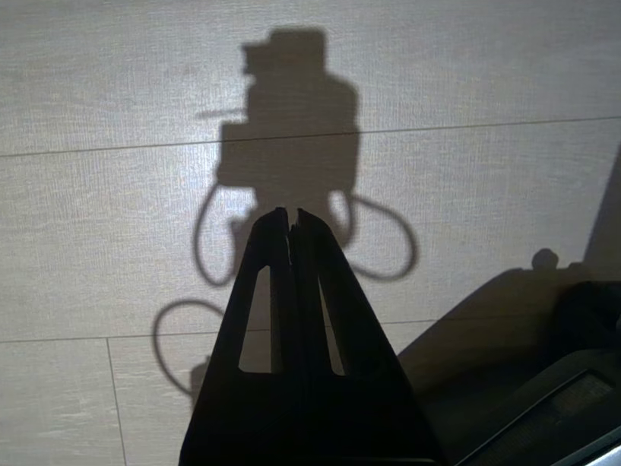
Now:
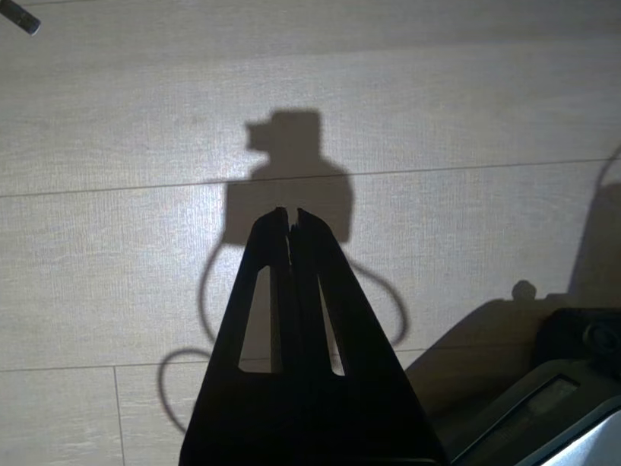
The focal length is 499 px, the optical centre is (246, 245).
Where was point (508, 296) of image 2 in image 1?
[527, 265]
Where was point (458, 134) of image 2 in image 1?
[484, 86]
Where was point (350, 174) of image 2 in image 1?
[360, 132]
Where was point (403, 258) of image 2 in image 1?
[416, 225]
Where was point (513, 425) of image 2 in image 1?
[535, 423]
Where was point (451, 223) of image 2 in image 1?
[471, 186]
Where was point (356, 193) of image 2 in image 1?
[367, 153]
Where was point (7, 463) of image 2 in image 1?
[2, 433]
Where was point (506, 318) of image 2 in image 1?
[523, 289]
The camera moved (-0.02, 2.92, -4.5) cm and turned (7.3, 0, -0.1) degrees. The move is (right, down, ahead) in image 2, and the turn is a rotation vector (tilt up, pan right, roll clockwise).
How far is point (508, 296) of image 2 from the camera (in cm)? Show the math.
Same point in image 1: (527, 265)
Lens distortion: small
Without the rotation = (527, 265) rotated by (-7.3, 0, 0.1) degrees = (531, 330)
Shift in y = 330 - 296 = 34 px
Pixels from centre = 330 - 245 = 85 px
Depth = (focal length · move down - pixels from centre · move ahead) / shift = (499 · 2.92 - 85 · (-4.5)) / 34 = (1457.08 - (-382.5)) / 34 = 1839.58 / 34 = 54.1 cm
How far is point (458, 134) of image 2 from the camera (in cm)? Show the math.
Same point in image 1: (484, 86)
Lens distortion: small
Without the rotation = (484, 86) rotated by (-7.3, 0, 0.1) degrees = (477, 154)
Shift in y = 154 - 134 = 20 px
Pixels from centre = 154 - 245 = -91 px
Depth = (focal length · move down - pixels from centre · move ahead) / shift = (499 · 2.92 - (-91) · (-4.5)) / 20 = (1457.08 - 409.5) / 20 = 1047.58 / 20 = 52.4 cm
